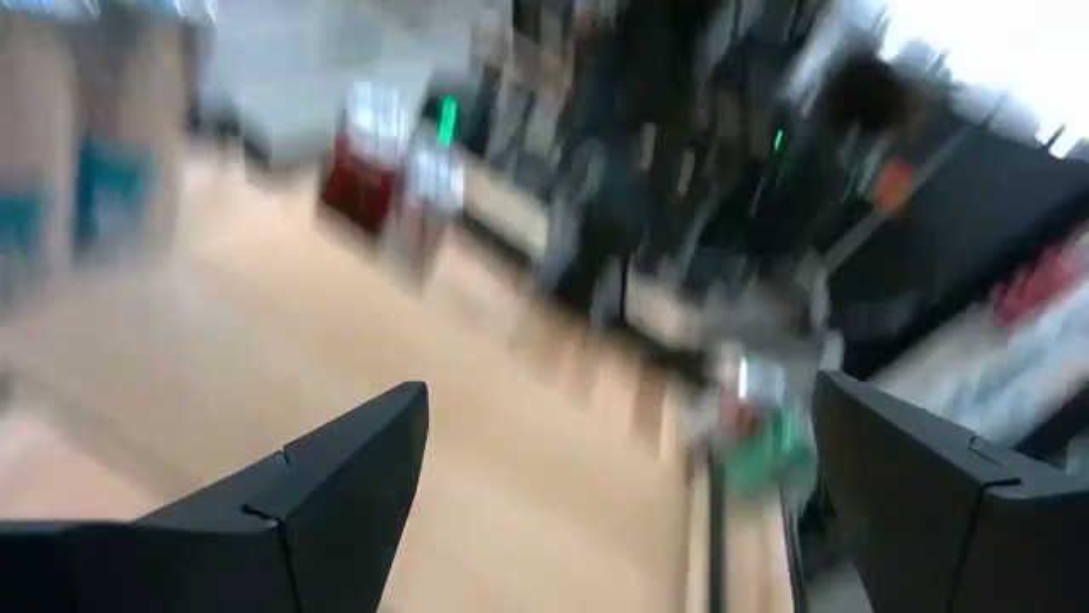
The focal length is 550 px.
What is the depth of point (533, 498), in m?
0.309
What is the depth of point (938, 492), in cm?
7.4
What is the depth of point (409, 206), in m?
0.550
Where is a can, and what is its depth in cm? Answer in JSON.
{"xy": [376, 118], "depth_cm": 59.2}
